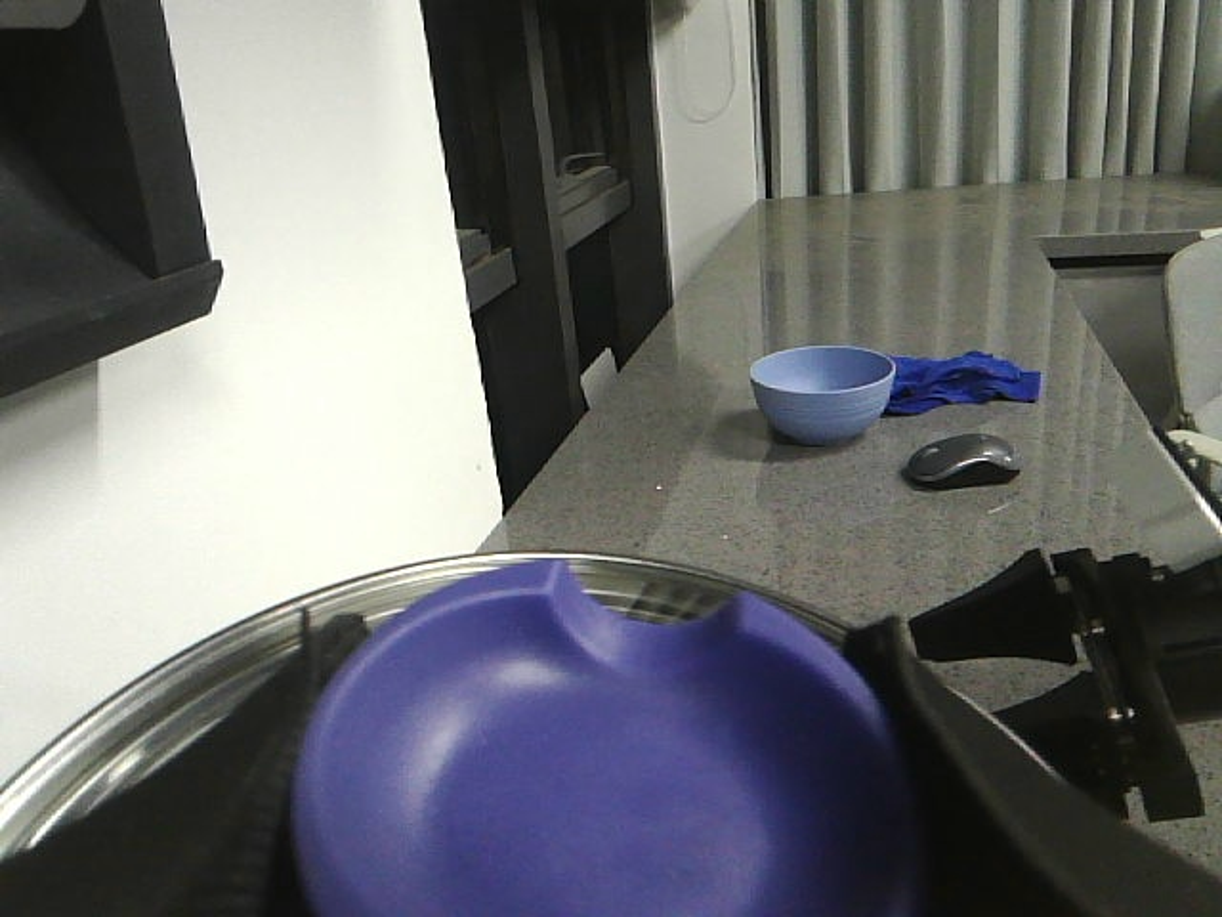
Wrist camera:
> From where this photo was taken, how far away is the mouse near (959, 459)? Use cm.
82.7 cm
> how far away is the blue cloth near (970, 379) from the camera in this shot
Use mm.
1017 mm
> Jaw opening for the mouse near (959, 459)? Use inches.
1.8 in
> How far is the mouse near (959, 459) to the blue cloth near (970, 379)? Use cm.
22.1 cm
